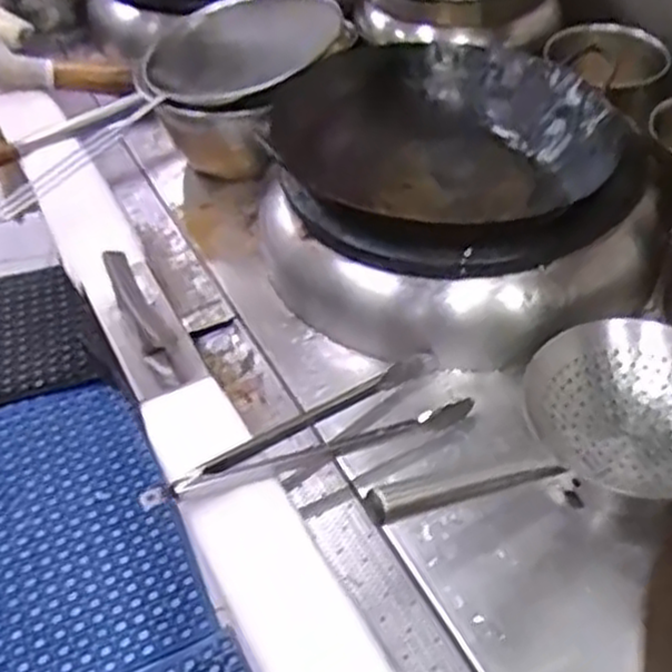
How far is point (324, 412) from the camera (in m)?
0.828
